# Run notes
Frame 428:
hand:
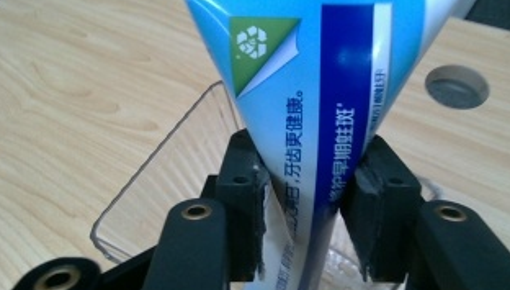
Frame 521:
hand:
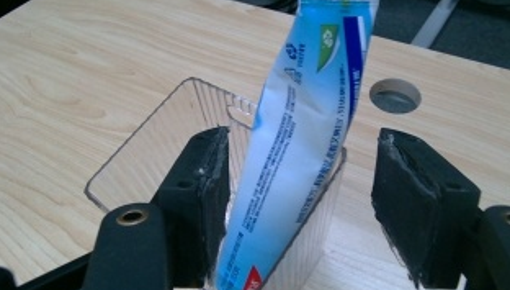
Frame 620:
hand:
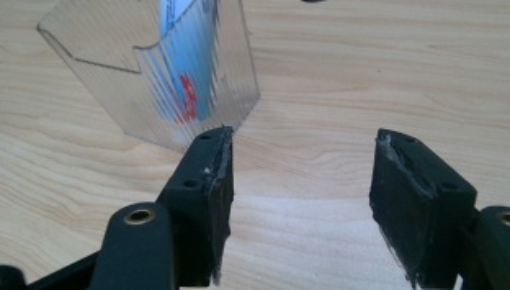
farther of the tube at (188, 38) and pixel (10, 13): pixel (10, 13)
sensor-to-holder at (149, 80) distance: 21.6 centimetres
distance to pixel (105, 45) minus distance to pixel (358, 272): 8.6 centimetres
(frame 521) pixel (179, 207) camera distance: 7.5 centimetres
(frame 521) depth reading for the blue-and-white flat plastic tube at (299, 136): 15.1 centimetres
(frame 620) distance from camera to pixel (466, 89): 25.9 centimetres
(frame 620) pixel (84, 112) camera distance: 34.6 centimetres
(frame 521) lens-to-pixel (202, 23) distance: 46.4 centimetres
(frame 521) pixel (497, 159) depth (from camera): 28.8 centimetres
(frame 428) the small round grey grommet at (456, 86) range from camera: 29.1 centimetres
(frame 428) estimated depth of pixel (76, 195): 28.8 centimetres
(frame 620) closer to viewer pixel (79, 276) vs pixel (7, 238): pixel (79, 276)
